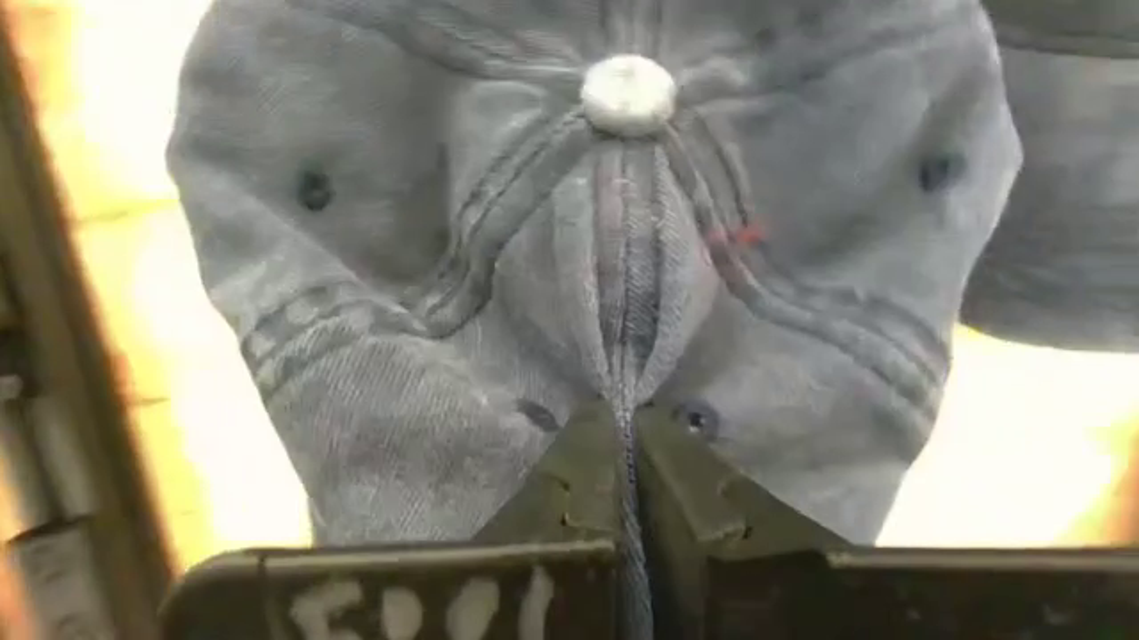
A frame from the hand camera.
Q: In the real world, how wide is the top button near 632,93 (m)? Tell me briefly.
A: 0.021 metres or so.
